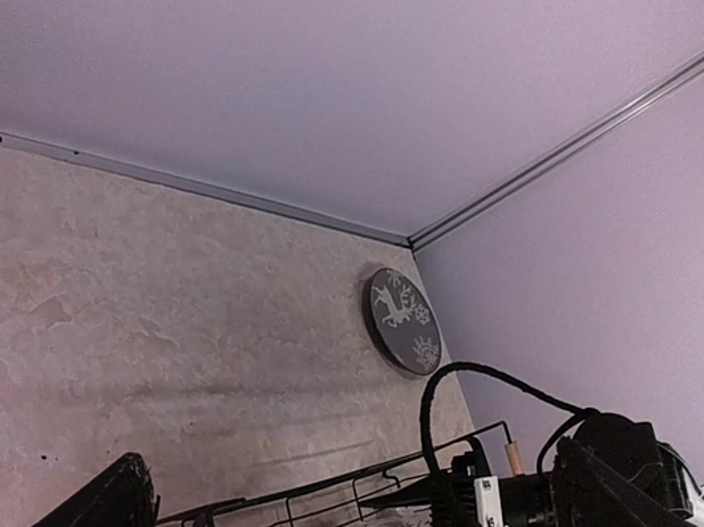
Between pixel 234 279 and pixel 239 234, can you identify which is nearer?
pixel 234 279

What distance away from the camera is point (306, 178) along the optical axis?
0.752m

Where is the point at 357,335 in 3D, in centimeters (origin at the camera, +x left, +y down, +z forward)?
(-1.0, 11.6, 75.7)

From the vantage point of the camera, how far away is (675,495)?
24.6cm

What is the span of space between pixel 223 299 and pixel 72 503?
20.43 inches

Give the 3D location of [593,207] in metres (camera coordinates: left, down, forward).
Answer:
(-0.501, -0.113, 0.885)

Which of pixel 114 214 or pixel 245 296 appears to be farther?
pixel 245 296

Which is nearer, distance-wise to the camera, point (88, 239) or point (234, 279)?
point (88, 239)

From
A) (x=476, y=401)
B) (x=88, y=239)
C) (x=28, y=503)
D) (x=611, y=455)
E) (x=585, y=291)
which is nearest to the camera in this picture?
(x=611, y=455)

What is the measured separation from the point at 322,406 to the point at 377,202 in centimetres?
43.8

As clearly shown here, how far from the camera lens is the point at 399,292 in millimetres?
898

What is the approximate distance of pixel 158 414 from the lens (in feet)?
1.421

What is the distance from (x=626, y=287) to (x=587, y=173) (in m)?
0.253

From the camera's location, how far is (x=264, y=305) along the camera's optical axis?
2.064 feet

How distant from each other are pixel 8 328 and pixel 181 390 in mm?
193

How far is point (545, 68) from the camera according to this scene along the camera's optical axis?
0.655 meters

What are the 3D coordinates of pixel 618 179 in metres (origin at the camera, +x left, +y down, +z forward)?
(-0.551, -0.169, 0.854)

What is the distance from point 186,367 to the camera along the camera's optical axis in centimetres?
48.8

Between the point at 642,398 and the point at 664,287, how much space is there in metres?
0.222

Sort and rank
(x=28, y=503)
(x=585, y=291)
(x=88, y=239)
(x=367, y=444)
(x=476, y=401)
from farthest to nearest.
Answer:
(x=476, y=401), (x=585, y=291), (x=367, y=444), (x=88, y=239), (x=28, y=503)

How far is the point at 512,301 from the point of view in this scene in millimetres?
976

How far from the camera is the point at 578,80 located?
708 mm

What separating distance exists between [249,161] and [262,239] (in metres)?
0.118
